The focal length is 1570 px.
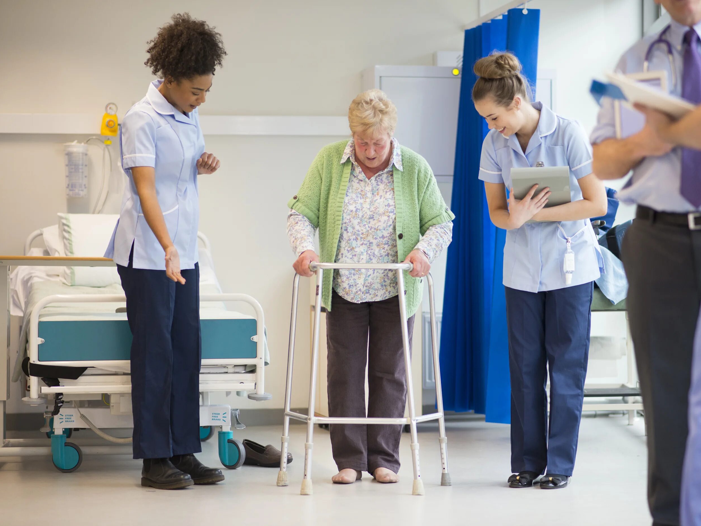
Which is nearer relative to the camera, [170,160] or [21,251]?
[170,160]

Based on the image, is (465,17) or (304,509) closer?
(304,509)

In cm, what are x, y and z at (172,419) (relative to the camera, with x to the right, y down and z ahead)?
(-68, 59, 597)

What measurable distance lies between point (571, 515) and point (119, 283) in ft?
11.7

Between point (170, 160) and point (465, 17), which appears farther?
point (465, 17)

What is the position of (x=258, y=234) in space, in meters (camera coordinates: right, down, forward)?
(-0.53, -0.16, 9.10)

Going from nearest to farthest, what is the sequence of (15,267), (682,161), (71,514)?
(682,161)
(71,514)
(15,267)

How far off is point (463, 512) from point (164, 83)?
6.17 feet

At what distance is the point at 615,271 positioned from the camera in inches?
296

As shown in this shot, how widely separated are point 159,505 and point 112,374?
812 mm

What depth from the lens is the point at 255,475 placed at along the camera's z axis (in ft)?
21.3

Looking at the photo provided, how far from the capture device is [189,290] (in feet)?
19.4

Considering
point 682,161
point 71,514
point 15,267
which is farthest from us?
point 15,267

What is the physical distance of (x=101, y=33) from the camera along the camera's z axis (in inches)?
346

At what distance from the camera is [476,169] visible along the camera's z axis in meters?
8.11

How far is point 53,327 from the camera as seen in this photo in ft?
19.8

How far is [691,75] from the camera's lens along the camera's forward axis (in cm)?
305

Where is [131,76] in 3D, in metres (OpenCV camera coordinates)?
(-1.24, -1.05, 8.85)

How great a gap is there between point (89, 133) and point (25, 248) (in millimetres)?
815

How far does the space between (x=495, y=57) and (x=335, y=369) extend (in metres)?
1.35

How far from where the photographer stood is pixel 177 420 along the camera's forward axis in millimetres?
5960

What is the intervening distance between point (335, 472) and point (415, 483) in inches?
36.1

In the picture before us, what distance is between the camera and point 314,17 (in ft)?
30.0
